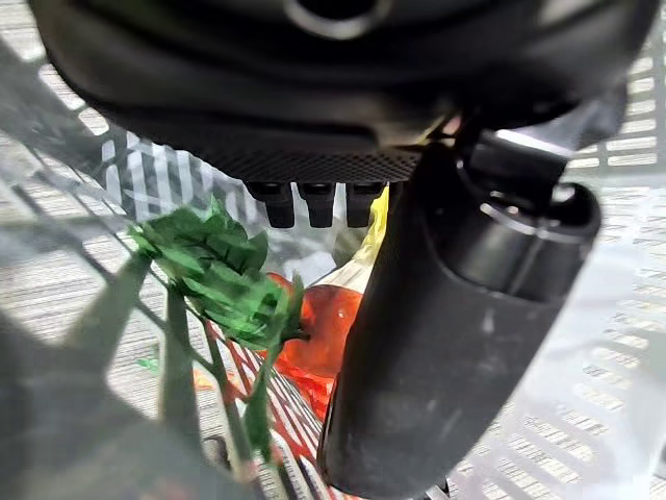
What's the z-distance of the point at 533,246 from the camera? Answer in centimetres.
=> 4.6
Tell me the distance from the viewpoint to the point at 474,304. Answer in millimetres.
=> 52
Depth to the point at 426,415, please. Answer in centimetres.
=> 6.7
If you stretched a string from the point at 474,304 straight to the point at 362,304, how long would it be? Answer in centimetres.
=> 2.6
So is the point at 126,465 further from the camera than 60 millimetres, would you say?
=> Yep.
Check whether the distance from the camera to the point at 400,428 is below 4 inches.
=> Yep.
